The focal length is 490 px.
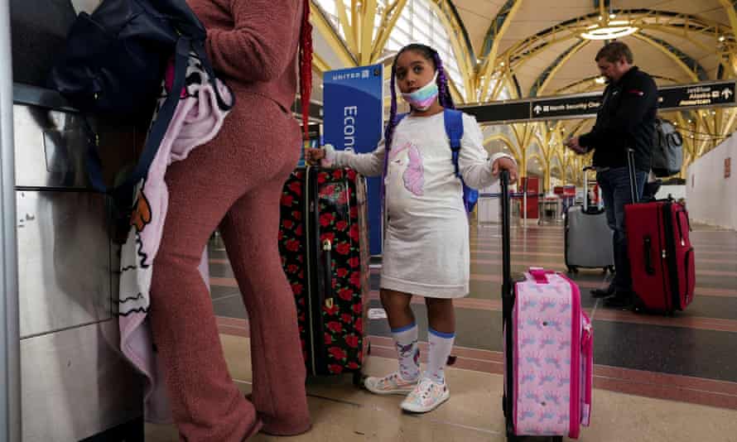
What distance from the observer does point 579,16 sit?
20.9 meters

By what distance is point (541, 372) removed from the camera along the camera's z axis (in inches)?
52.3

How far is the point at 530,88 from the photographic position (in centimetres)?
2906

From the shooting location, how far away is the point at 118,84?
3.29 feet

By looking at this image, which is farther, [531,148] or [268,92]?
[531,148]

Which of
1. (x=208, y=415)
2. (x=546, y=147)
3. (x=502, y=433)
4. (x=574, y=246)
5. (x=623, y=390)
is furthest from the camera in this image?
(x=546, y=147)

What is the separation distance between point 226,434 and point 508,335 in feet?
2.54

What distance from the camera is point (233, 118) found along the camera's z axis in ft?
3.90

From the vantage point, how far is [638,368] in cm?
206

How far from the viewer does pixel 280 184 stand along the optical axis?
1417mm

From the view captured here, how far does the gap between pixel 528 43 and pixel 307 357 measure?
78.1 ft

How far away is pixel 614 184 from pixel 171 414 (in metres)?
3.05

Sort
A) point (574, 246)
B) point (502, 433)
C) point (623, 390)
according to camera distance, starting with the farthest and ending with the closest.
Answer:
point (574, 246)
point (623, 390)
point (502, 433)

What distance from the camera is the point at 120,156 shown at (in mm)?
1228

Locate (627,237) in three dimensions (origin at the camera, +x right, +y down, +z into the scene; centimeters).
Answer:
(167, 10, 317)

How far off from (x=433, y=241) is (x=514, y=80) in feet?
92.2

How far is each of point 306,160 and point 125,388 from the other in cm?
109

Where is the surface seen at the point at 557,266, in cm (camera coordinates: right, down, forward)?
(210, 51, 543)

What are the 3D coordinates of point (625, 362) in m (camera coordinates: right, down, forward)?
(1.13, 0.62, 2.14)

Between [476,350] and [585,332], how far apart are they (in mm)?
1073

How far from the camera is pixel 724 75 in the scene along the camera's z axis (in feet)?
81.0

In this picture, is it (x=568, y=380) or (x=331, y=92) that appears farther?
(x=331, y=92)
